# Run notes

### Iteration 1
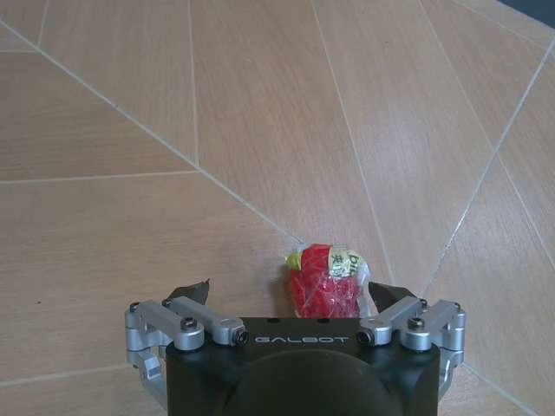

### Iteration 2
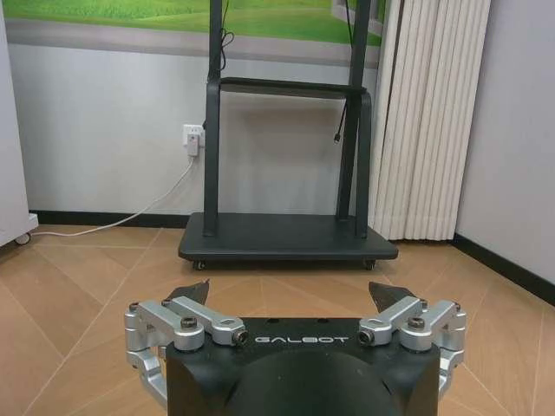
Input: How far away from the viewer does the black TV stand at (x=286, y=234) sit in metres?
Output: 1.175
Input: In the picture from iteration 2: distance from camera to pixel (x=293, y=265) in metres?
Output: 1.125
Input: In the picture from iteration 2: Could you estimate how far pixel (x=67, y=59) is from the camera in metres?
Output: 1.244
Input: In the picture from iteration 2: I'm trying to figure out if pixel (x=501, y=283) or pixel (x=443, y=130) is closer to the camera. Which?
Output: pixel (x=501, y=283)
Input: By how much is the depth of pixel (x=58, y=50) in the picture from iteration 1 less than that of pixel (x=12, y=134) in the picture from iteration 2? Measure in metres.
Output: 0.730
